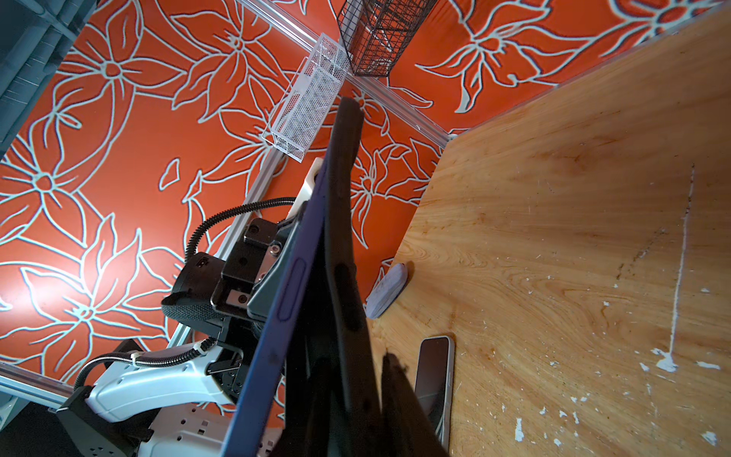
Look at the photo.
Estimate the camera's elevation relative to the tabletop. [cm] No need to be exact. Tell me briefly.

The lens's height over the tabletop is 30 cm.

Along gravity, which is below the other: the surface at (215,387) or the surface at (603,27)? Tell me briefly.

The one that's lower is the surface at (603,27).

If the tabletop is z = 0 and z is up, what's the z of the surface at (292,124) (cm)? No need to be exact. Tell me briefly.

Relative to the tabletop, the height of the surface at (292,124) is 40 cm.

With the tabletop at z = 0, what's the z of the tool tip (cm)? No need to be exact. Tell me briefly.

The fingertips are 25 cm off the tabletop.

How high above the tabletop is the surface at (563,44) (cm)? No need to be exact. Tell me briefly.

The surface at (563,44) is 4 cm above the tabletop.

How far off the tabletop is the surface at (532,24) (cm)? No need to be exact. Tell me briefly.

Measured up from the tabletop, the surface at (532,24) is at 10 cm.

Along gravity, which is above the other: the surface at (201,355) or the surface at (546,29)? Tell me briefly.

Of the surface at (201,355) and the surface at (546,29), the surface at (201,355) is higher.

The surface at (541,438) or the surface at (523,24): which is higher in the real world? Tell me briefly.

The one that's higher is the surface at (523,24).

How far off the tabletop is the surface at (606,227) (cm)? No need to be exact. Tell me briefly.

Measured up from the tabletop, the surface at (606,227) is at 0 cm.

